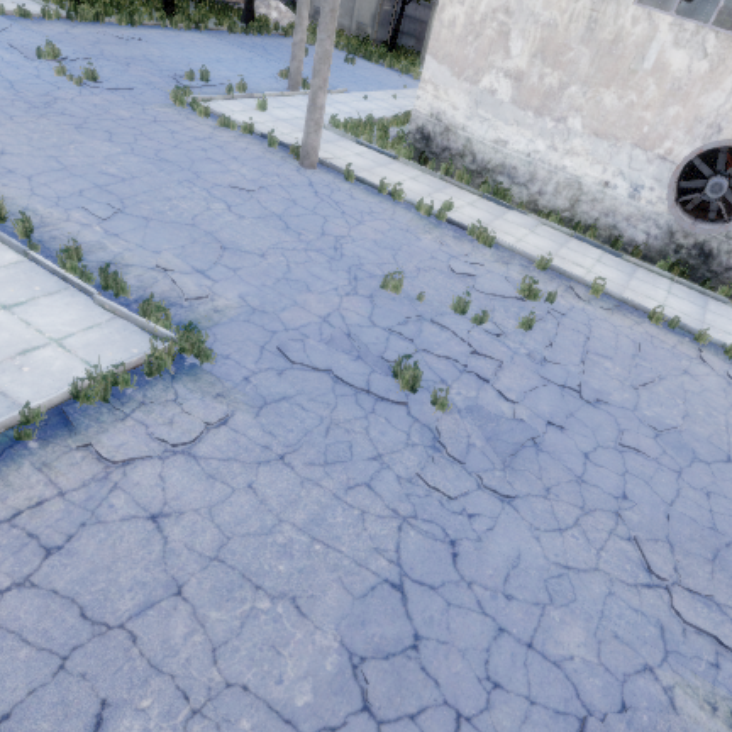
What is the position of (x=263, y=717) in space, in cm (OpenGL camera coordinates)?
(-84, -289, -428)

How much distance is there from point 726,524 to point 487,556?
3944 mm

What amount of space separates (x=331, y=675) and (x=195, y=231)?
8.72 metres

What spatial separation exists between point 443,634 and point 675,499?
4476 mm

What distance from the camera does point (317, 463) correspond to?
262 inches

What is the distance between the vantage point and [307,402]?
7545 mm

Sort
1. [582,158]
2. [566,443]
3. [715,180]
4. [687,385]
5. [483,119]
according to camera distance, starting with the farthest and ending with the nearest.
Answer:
[483,119]
[582,158]
[715,180]
[687,385]
[566,443]

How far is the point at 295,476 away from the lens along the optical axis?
6420mm

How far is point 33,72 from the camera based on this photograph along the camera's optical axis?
53.9 feet

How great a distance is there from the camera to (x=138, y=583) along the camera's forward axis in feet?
16.4

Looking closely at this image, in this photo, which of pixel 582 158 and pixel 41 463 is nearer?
pixel 41 463

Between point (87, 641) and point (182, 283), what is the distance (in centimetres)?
596

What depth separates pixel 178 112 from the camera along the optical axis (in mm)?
16571

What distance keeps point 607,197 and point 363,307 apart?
9.70m

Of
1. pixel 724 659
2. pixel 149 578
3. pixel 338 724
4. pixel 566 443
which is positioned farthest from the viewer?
pixel 566 443

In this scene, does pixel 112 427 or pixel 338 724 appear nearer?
pixel 338 724

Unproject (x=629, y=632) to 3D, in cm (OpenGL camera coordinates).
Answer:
(288, -292, -559)

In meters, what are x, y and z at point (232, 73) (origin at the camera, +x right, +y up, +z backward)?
(-5.04, 11.10, -21.99)

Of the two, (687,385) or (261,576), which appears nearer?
(261,576)

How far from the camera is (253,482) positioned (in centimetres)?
623

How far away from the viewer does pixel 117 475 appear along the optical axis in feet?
19.5

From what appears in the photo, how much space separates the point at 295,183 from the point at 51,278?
7.11m

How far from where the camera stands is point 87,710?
410cm
